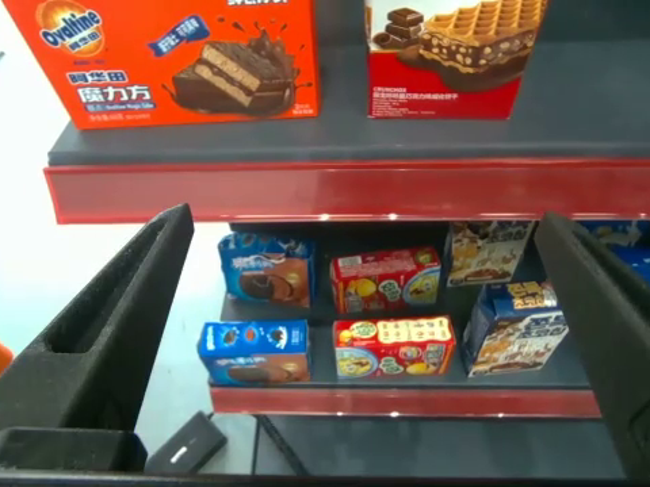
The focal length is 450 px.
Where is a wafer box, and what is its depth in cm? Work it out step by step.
Location: (451, 46)
Opposite edges: (369, 59), (527, 59)
Apparent size = 527 - 369 = 158 px
Physical size ≈ 9.3 cm
Distance from the camera = focal length * physical size / apparent size = 450 * 9.3 / 158 = 26.5 cm
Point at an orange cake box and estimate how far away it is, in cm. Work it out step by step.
Location: (153, 61)
Opposite edges: (41, 64), (316, 64)
Apparent size = 316 - 41 = 275 px
Physical size ≈ 17.0 cm
Distance from the camera = focal length * physical size / apparent size = 450 * 17.0 / 275 = 27.8 cm
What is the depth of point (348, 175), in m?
0.282
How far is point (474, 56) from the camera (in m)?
0.265
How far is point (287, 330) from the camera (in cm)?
55.4
